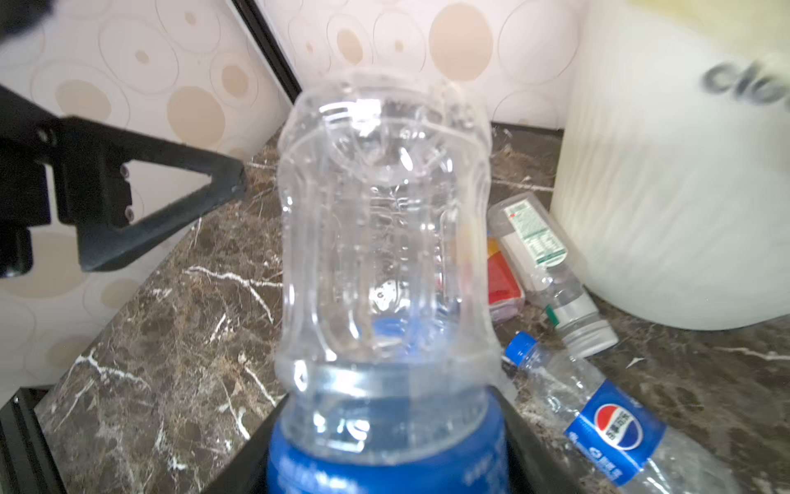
[INFO] the white-green label seen at (544, 245) width: 3.1 cm
[INFO] the white-green label seen at (544, 245) len: 7.5 cm
[INFO] camera proximity the blue label seen at (615, 431) vs the white-green label seen at (544, 245): the blue label
